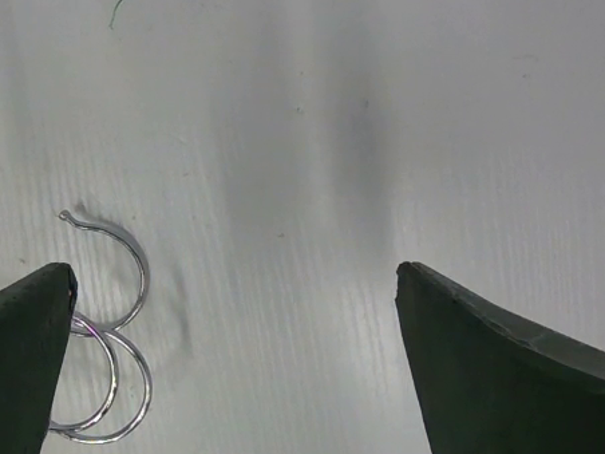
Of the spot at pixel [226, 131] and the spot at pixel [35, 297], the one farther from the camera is the spot at pixel [226, 131].
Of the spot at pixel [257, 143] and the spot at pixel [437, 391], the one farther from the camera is the spot at pixel [257, 143].
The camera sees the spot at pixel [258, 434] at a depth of 0.250 meters.
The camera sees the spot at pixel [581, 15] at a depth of 0.228 meters.
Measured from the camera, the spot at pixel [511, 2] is 0.226 meters away.
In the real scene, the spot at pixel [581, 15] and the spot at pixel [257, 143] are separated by 0.132 meters, point to point.
